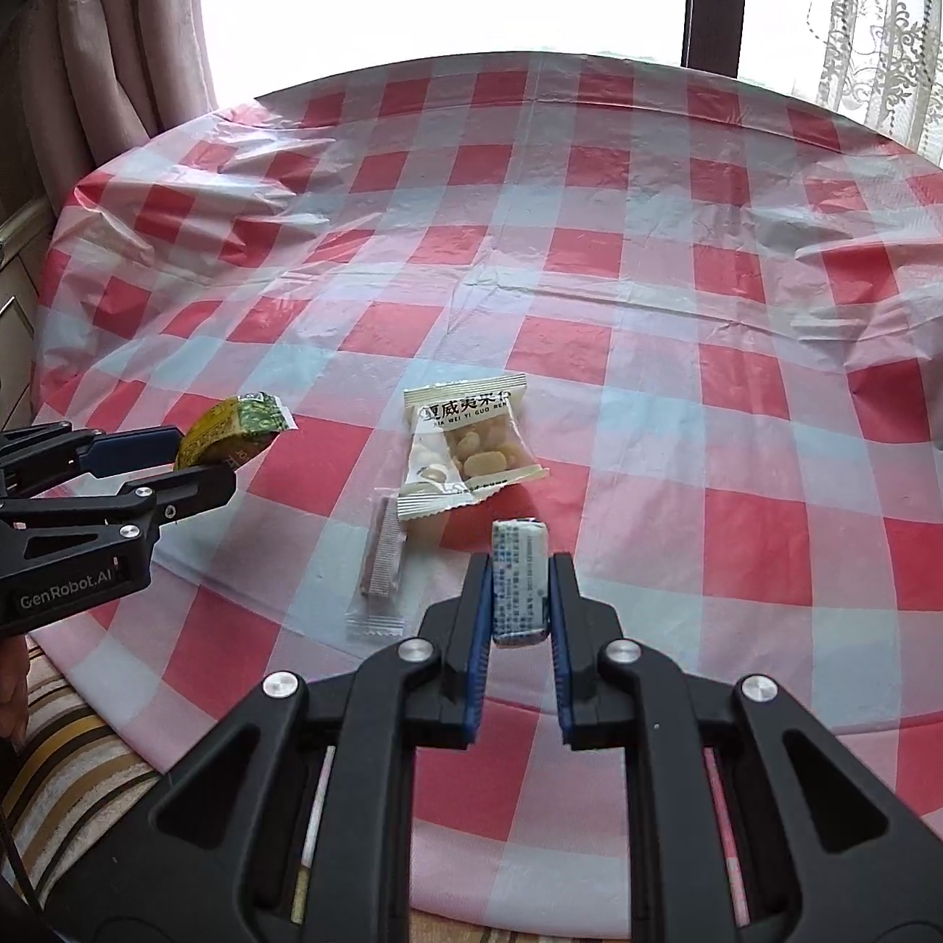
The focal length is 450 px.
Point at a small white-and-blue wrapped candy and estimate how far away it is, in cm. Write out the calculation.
Location: (519, 585)
Edge pixels: (518, 519), (518, 647)
Size in pixels = 647 - 519 = 128 px
True size ~ 3.4 cm
Distance = focal length * true size / size in pixels = 450 * 3.4 / 128 = 12.0 cm
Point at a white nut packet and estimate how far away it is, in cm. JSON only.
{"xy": [460, 450], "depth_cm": 19.7}
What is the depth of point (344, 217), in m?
0.380
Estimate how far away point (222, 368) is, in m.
0.263
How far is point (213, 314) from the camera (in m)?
0.310
